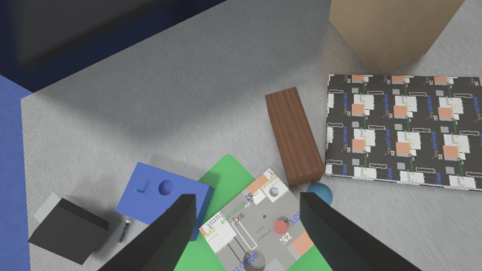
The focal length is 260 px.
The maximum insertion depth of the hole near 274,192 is 7 mm.
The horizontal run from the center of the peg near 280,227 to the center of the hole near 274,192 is 49 mm.
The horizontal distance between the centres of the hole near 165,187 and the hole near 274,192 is 165 mm.
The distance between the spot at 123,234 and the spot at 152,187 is 90 mm.
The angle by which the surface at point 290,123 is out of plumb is 90°.
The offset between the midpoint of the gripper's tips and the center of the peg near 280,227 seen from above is 5 mm.
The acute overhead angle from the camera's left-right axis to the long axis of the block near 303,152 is 78°.
